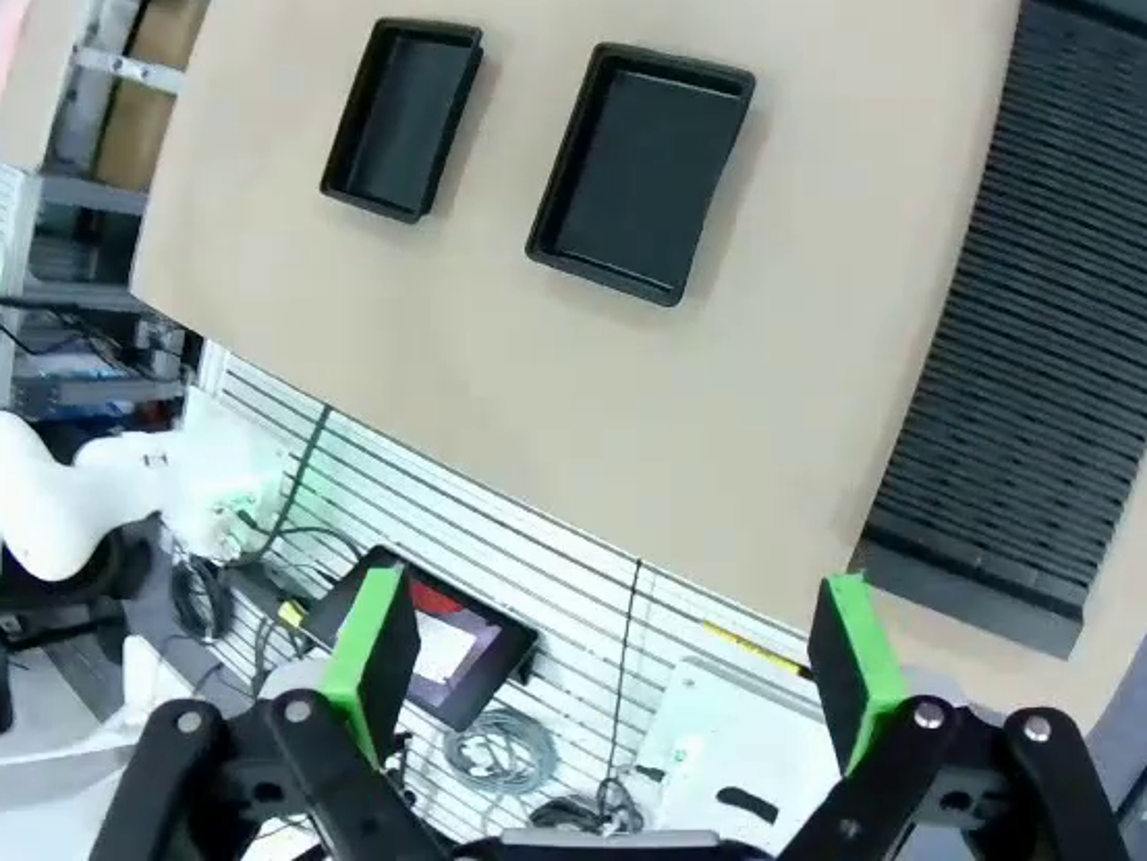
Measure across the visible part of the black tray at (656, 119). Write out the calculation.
Actual span ≈ 12.7 cm
Opposite edges: (564, 140), (711, 191)
Span in the image = sqrt((711 - 564)^2 + (191 - 140)^2) = 156 px
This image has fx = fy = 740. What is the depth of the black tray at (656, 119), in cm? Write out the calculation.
Distance = focal length * actual span / span in the image = 740 * 12.7 / 156 = 60.2 cm
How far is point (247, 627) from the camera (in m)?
1.00
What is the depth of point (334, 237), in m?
0.72
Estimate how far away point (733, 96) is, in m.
0.55
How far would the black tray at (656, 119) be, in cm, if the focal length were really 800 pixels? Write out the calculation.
Distance = focal length * actual span / span in the image = 800 * 12.7 / 156 = 65.1 cm
